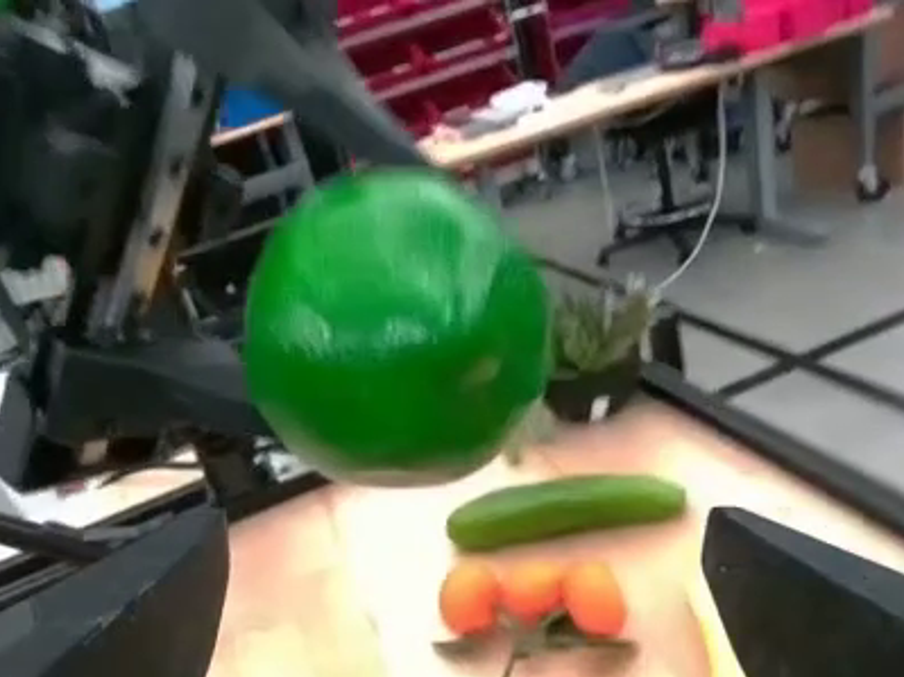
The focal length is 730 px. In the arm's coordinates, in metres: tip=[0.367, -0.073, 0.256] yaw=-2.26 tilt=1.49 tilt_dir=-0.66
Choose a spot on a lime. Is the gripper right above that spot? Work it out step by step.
Lime: at (397, 331)
Going straight down, the gripper lands: below the picture
Offset right in the picture: about -0.004 m
Offset up in the picture: about 0.027 m
Picture right, in the arm's axes = (cos(yaw), sin(yaw)) = (cos(-2.26), sin(-2.26)) = (-0.636, -0.772)
Picture up, in the arm's axes = (-sin(yaw), cos(yaw)) = (0.772, -0.636)
Move = offset right * picture right + offset up * picture up = -0.004 * (-0.636, -0.772) + 0.027 * (0.772, -0.636) = (0.023, -0.014) m
New position = tip + move = (0.367, -0.073) + (0.023, -0.014) = (0.390, -0.087) m
Distance to move = sqrt(0.023^2 + (-0.014)^2) = 0.027 m
Lined up (within 0.02 m)? 0.027 >= 0.02, so no
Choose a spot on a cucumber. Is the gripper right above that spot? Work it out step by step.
Cucumber: at (567, 510)
Going straight down, the gripper lands: below the picture
Offset right in the picture: about 0.037 m
Offset up in the picture: about 0.331 m
Picture right, in the arm's axes = (cos(yaw), sin(yaw)) = (cos(-2.26), sin(-2.26)) = (-0.636, -0.772)
Picture up, in the arm's axes = (-sin(yaw), cos(yaw)) = (0.772, -0.636)
Move = offset right * picture right + offset up * picture up = 0.037 * (-0.636, -0.772) + 0.331 * (0.772, -0.636) = (0.232, -0.239) m
New position = tip + move = (0.367, -0.073) + (0.232, -0.239) = (0.599, -0.312) m
Distance to move = sqrt(0.232^2 + (-0.239)^2) = 0.333 m
Lined up (within 0.02 m)? 0.333 >= 0.02, so no
